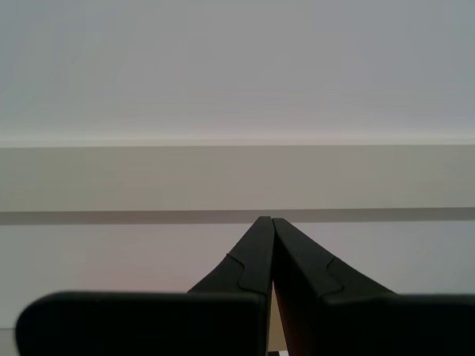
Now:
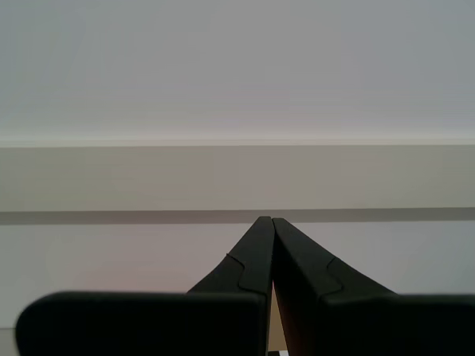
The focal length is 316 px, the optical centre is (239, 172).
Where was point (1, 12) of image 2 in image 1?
out of view
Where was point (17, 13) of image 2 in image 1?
out of view
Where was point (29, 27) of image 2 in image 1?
out of view
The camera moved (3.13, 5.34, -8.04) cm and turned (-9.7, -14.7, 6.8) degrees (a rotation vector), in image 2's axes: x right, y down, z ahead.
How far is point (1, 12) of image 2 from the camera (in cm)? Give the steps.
Match in image 1: out of view, so can't triangulate
Depth ≈ 20.7 cm
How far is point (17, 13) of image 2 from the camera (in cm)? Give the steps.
Match in image 1: out of view, so can't triangulate
Depth ≈ 20.6 cm
